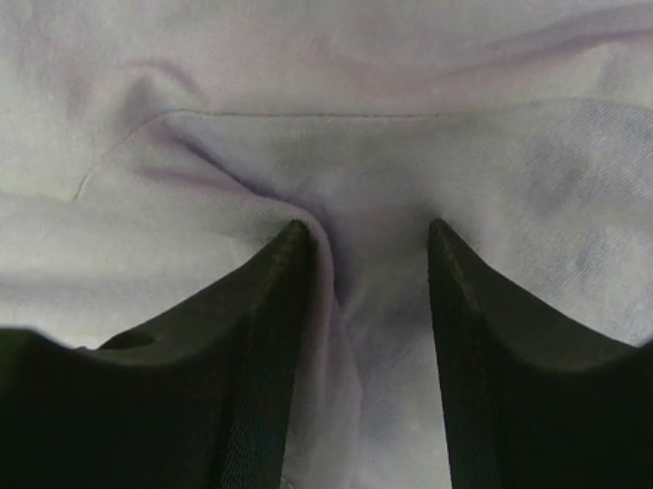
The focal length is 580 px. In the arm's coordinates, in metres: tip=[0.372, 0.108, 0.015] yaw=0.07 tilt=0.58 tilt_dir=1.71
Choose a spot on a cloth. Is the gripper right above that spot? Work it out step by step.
Cloth: at (202, 22)
Where the gripper would land: (367, 226)
Gap right in the image ≈ -0.039 m
Gap up in the image ≈ 0.053 m
Image right, in the arm's axes = (cos(yaw), sin(yaw)) = (cos(0.07), sin(0.07)) = (0.998, 0.070)
Image up, in the arm's axes = (-sin(yaw), cos(yaw)) = (-0.070, 0.998)
Move = gap right × image right + gap up × image up = -0.039 × (0.998, 0.070) + 0.053 × (-0.070, 0.998) = (-0.043, 0.050) m
New position = tip + move = (0.372, 0.108) + (-0.043, 0.050) = (0.329, 0.158) m
Distance to move = √((-0.043)² + 0.050²) = 0.066 m
Lined up (within 0.02 m)? 0.066 ≥ 0.02, so no
